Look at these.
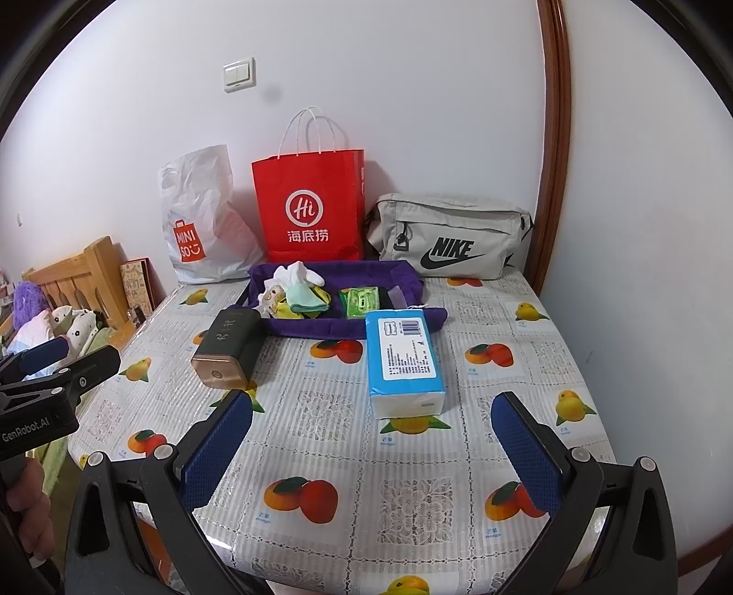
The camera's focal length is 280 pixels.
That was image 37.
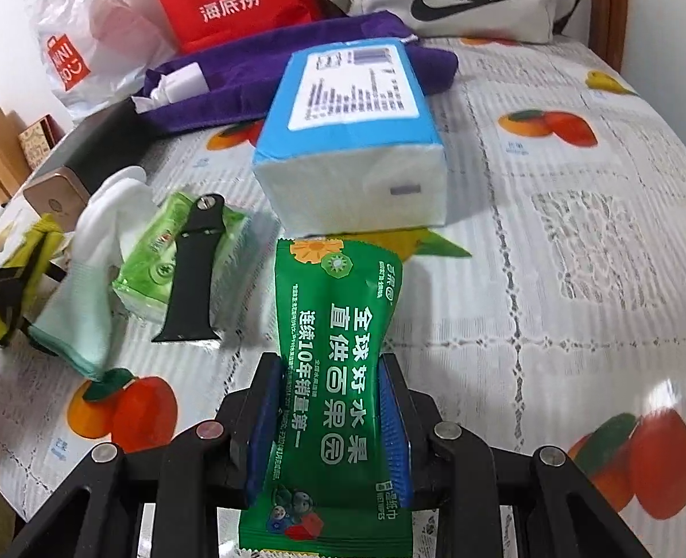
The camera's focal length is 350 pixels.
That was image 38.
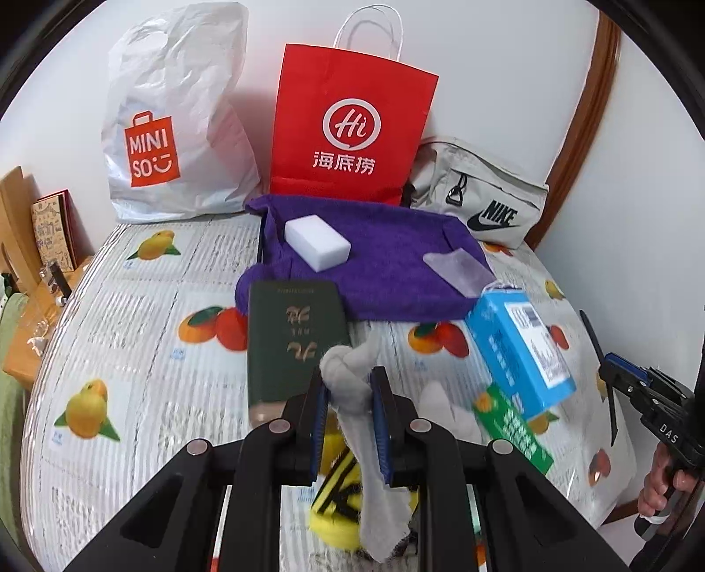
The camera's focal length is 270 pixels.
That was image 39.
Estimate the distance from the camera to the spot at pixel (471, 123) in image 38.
The distance between the lens and the spot at pixel (471, 123) in image 38 is 23.9 centimetres.
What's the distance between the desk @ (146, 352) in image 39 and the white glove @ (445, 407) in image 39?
Between the desk @ (146, 352) in image 39 and the white glove @ (445, 407) in image 39, the distance is 28.1 centimetres.
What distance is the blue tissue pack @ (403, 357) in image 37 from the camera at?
The blue tissue pack @ (403, 357) in image 37 is at a depth of 35.2 centimetres.
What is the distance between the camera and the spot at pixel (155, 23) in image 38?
The range from the camera to the spot at pixel (155, 23) in image 38 is 42.7 centimetres.
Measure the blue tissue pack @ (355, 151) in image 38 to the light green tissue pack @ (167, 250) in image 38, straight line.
distance from the blue tissue pack @ (355, 151) in image 38 to the light green tissue pack @ (167, 250) in image 38 is roughly 10.7 centimetres
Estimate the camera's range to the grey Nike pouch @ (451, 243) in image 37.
From where the picture was taken, the grey Nike pouch @ (451, 243) in image 37 is about 57.8 centimetres away.
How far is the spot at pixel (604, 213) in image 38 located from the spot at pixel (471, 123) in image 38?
Going straight from the spot at pixel (604, 213) in image 38 to the spot at pixel (471, 123) in image 38 covers 12.2 centimetres.
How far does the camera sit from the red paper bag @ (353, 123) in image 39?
The camera sees the red paper bag @ (353, 123) in image 39 at a depth of 33.3 centimetres.
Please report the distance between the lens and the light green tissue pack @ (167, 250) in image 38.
Looking through the camera, the light green tissue pack @ (167, 250) in image 38 is about 16.8 centimetres away.
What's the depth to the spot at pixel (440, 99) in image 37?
The distance between the lens and the spot at pixel (440, 99) in image 37 is 52.1 centimetres.
